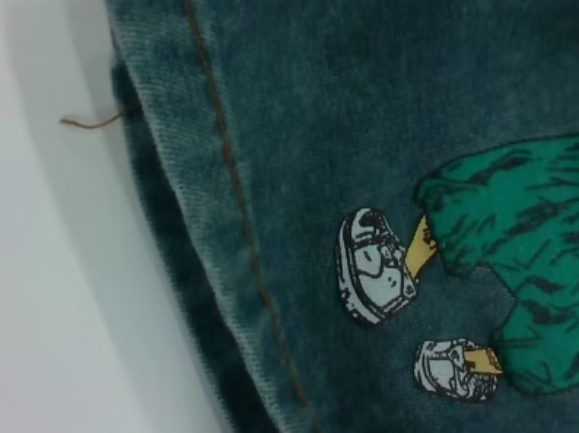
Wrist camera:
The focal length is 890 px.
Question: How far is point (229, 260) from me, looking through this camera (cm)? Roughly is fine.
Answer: Approx. 18 cm

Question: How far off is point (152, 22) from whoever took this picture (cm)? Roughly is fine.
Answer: Approx. 18 cm

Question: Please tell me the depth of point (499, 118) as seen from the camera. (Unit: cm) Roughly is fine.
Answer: Approx. 22 cm

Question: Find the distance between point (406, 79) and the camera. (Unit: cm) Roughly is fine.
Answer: Approx. 21 cm

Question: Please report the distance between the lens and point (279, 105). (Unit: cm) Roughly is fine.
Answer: Approx. 19 cm

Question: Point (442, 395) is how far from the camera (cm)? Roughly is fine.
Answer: Approx. 20 cm

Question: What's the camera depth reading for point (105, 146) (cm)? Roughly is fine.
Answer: Approx. 18 cm

